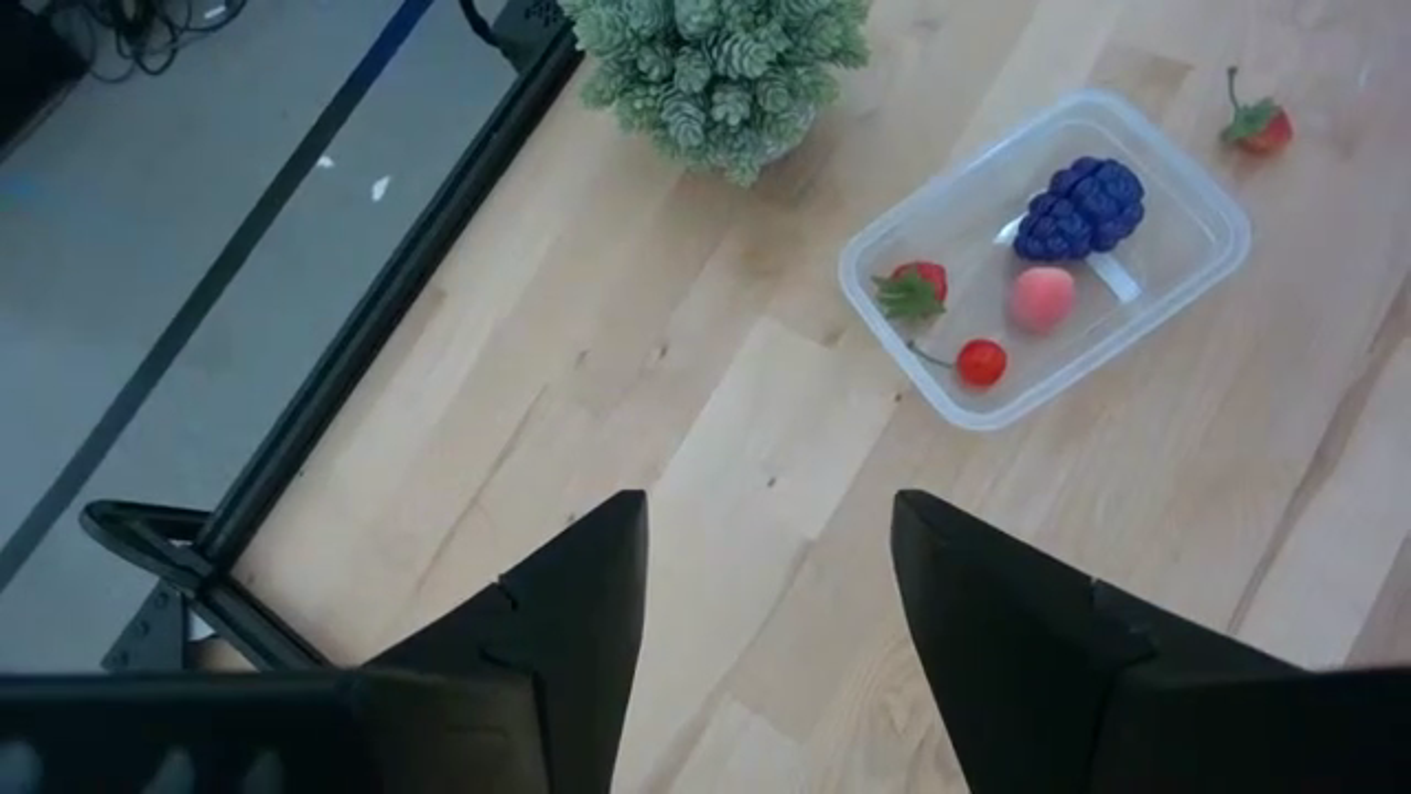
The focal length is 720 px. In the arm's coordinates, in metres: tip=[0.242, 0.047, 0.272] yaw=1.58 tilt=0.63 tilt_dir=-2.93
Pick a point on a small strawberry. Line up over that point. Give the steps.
Small strawberry: pixel (913, 287)
Going straight down, the gripper lands at: (811, 579)
Offset right in the image ≈ 0.059 m
Offset up in the image ≈ 0.149 m
Image right, in the arm's axes = (cos(yaw), sin(yaw)) = (cos(1.58), sin(1.58)) = (-0.009, 1.000)
Image up, in the arm's axes = (-sin(yaw), cos(yaw)) = (-1.000, -0.009)
Move = offset right × image right + offset up × image up = 0.059 × (-0.009, 1.000) + 0.149 × (-1.000, -0.009) = (-0.150, 0.058) m
Goal = tip + move = (0.242, 0.047) + (-0.150, 0.058) = (0.092, 0.105) m
Length of the move = √((-0.150)² + 0.058²) = 0.161 m
Lined up to begin with (within 0.02 m)? 0.161 ≥ 0.02, so no
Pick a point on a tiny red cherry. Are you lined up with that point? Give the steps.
Tiny red cherry: pixel (984, 360)
Going straight down, the gripper lands at: (811, 579)
Offset right in the image ≈ 0.093 m
Offset up in the image ≈ 0.110 m
Image right, in the arm's axes = (cos(yaw), sin(yaw)) = (cos(1.58), sin(1.58)) = (-0.009, 1.000)
Image up, in the arm's axes = (-sin(yaw), cos(yaw)) = (-1.000, -0.009)
Move = offset right × image right + offset up × image up = 0.093 × (-0.009, 1.000) + 0.110 × (-1.000, -0.009) = (-0.111, 0.092) m
Goal = tip + move = (0.242, 0.047) + (-0.111, 0.092) = (0.131, 0.139) m
Length of the move = √((-0.111)² + 0.092²) = 0.144 m
Lined up (within 0.02 m)? 0.144 ≥ 0.02, so no
